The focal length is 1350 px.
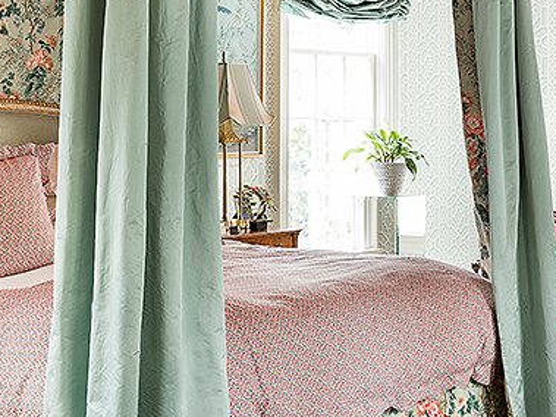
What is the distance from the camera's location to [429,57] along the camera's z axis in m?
8.41

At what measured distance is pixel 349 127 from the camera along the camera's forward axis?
8.08m

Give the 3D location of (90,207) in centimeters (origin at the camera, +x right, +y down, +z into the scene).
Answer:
(-51, 0, 365)

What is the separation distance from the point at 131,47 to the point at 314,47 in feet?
14.2

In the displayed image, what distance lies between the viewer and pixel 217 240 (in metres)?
3.72

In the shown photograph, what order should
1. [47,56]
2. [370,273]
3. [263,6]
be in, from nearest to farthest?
[370,273]
[47,56]
[263,6]

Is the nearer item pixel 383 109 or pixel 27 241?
pixel 27 241

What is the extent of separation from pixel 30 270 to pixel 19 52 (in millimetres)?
1194

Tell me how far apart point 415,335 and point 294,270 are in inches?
21.7

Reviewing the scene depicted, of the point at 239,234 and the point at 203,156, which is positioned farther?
the point at 239,234

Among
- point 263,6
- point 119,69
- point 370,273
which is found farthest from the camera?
point 263,6

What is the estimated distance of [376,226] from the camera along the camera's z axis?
7727mm

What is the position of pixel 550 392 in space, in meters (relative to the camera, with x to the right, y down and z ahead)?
(0.97, 0.66, 4.96)

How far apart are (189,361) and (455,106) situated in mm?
5020

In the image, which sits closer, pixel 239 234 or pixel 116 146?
pixel 116 146

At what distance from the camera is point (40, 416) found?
3.89 m

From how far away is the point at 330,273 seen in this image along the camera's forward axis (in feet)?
15.6

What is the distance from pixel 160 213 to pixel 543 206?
1843mm

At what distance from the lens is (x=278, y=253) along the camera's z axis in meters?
5.41

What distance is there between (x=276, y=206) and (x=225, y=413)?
3672 millimetres

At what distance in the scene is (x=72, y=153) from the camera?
11.8 ft

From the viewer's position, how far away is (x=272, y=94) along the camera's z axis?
7.33 metres

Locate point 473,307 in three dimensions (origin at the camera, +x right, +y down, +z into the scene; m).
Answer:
(0.68, 0.34, 4.81)
